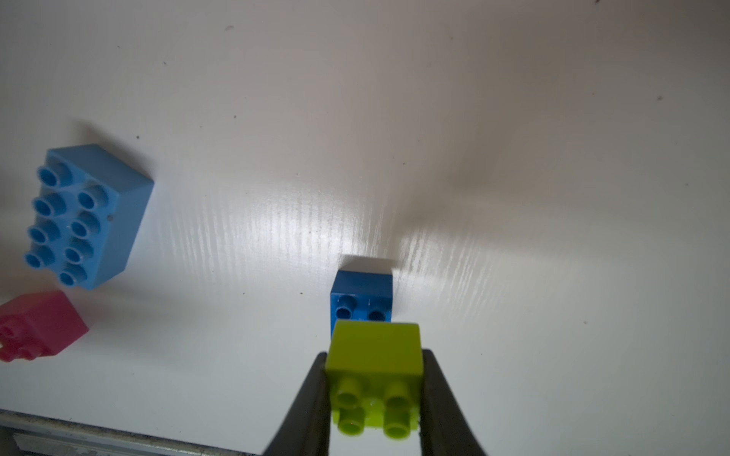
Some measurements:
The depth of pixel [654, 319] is 15.3cm.
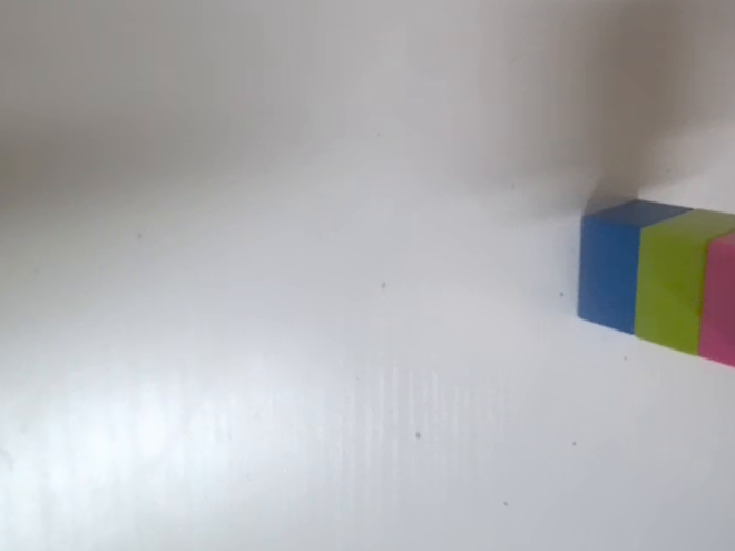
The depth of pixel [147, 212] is 14.0cm.
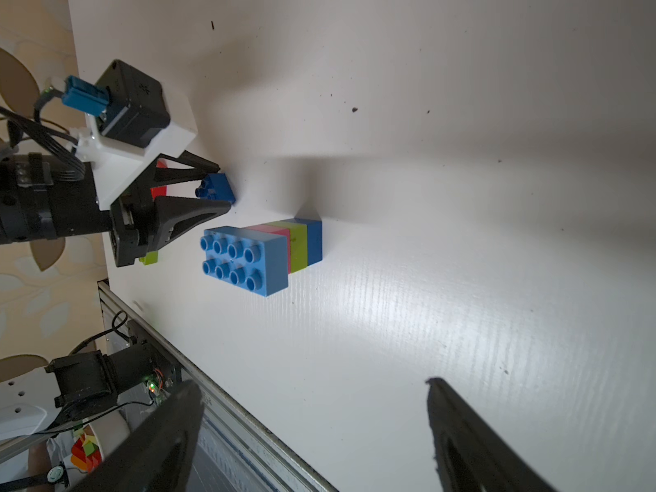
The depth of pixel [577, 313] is 14.6cm.
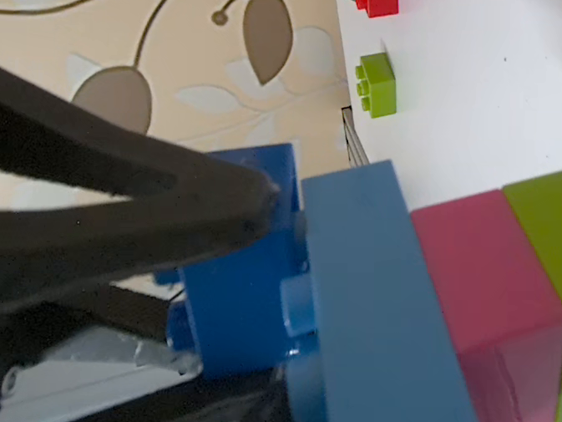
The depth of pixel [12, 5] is 74.4cm.
